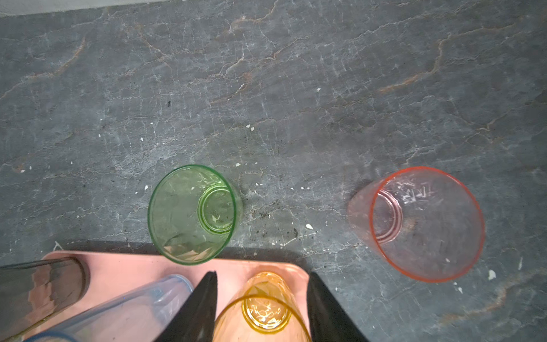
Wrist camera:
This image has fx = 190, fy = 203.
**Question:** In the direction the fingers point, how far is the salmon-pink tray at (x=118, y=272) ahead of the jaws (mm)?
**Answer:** about 116 mm

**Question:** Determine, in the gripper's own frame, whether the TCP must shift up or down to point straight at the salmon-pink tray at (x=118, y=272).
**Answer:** down

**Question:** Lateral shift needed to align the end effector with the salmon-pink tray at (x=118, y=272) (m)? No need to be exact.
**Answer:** left: 0.19 m

